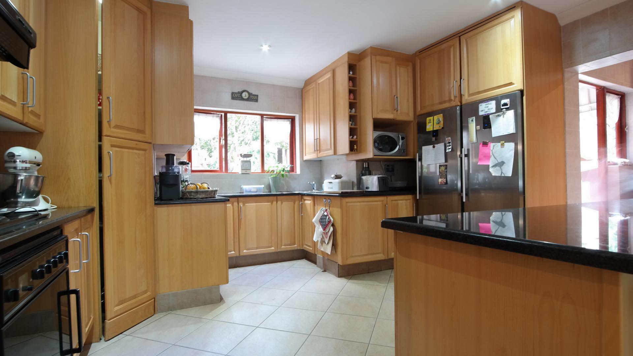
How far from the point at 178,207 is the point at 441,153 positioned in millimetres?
2533

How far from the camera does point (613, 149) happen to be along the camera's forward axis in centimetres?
335

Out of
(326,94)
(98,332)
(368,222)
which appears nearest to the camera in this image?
(98,332)

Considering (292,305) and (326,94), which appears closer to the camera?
(292,305)

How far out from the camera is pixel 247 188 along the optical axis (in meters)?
3.97

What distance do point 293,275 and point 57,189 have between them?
214 centimetres

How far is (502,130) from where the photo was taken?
2562 millimetres

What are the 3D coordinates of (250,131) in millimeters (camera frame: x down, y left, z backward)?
(-659, 935, -4270)

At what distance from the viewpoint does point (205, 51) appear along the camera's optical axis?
3377 mm

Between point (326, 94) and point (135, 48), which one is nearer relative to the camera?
point (135, 48)

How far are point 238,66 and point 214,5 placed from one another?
51.2 inches

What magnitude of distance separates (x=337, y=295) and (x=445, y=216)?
182 cm

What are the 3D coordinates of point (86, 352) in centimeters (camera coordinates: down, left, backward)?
(99, 131, -171)

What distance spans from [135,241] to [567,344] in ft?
7.53

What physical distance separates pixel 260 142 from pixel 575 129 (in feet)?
11.7

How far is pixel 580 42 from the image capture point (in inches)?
103

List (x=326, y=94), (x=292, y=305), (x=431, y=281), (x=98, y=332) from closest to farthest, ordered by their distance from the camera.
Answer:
(x=431, y=281), (x=98, y=332), (x=292, y=305), (x=326, y=94)

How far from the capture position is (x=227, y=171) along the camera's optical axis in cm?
412

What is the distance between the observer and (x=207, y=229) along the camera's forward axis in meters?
2.41

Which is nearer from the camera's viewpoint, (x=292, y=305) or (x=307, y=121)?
(x=292, y=305)

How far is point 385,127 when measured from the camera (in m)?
3.88

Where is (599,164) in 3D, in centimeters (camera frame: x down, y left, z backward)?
(-14, -302, -320)

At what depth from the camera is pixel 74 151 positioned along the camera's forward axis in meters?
1.84
